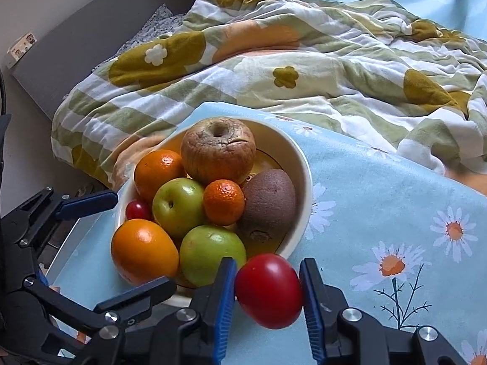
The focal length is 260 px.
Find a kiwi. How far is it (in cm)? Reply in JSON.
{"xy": [268, 215], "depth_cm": 19.8}
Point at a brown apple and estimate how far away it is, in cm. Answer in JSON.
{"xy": [219, 147], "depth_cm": 20.8}
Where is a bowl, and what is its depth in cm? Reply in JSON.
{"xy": [278, 150], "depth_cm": 25.2}
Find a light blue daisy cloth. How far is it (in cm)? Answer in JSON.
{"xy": [415, 249], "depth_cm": 19.6}
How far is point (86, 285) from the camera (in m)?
0.242
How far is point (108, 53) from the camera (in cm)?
86.3
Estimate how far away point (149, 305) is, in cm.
12.7
